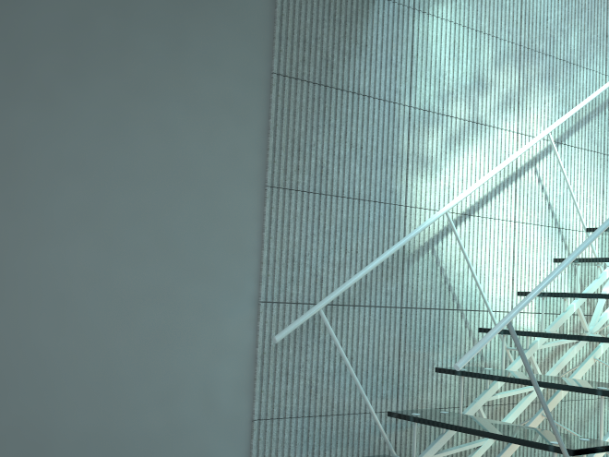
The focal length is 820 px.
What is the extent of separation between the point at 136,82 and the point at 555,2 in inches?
86.3

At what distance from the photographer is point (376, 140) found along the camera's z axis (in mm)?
3176

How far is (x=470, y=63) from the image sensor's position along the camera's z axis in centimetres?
349

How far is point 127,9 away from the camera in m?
2.62

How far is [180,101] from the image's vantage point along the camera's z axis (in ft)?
8.90

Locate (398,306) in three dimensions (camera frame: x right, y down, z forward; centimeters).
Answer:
(37, 31, 320)

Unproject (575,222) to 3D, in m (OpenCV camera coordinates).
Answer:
(1.30, -0.03, 3.86)

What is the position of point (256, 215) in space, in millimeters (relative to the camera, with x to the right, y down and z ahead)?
(-164, -45, 2864)

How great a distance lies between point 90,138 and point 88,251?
346 millimetres

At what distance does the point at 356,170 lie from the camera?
3.10m

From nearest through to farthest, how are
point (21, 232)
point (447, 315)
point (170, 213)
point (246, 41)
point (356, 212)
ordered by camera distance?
1. point (21, 232)
2. point (170, 213)
3. point (246, 41)
4. point (356, 212)
5. point (447, 315)

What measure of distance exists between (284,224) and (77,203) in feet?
2.40

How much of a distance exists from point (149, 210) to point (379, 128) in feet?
3.31

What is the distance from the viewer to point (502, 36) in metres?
3.61

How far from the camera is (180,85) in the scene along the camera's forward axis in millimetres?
2717

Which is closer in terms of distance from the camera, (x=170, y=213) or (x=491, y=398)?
(x=170, y=213)

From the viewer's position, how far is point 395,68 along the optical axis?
10.7 feet

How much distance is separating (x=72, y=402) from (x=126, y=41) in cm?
112

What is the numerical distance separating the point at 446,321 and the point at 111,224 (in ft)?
4.81

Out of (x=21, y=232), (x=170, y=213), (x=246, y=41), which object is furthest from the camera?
(x=246, y=41)

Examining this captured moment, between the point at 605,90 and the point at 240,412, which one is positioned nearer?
the point at 240,412

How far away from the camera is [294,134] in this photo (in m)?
2.95

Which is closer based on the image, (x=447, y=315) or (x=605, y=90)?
(x=447, y=315)
